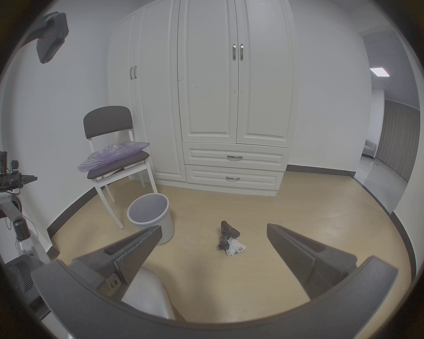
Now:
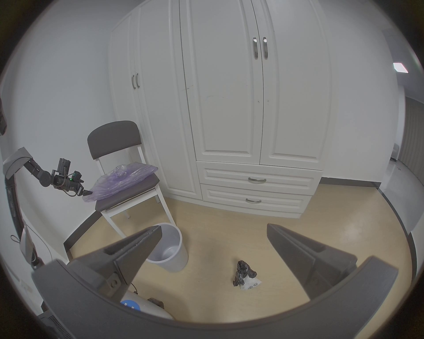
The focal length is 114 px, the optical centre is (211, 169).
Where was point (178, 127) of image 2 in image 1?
[168, 113]
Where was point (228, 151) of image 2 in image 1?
[210, 132]
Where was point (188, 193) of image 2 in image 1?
[174, 176]
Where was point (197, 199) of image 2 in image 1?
[181, 181]
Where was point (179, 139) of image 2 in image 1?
[168, 123]
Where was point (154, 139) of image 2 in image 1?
[145, 124]
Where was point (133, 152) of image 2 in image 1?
[123, 136]
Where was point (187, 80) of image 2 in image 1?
[179, 73]
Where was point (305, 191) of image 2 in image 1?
[278, 167]
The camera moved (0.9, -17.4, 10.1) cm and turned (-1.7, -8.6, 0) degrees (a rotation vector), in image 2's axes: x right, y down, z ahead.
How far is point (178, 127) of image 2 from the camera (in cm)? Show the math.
In image 1: (168, 113)
Lens distortion: too large to triangulate
Depth by eye ≈ 67.6 cm
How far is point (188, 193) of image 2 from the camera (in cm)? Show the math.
In image 1: (174, 176)
Lens distortion: small
Corrected for the turn = (174, 176) rotated by (1.7, 8.6, 0) degrees = (192, 172)
Parallax in y = 172 - 193 = -21 px
Pixels from centre = 172 - 169 = 3 px
Depth = (focal length · move down - pixels from centre · move ahead) / parallax = (114 · (-17.4) - 3 · 10.1) / (-21) = (-1983.6 - 30.3) / (-21) = -2013.9 / (-21) = 95.9 cm
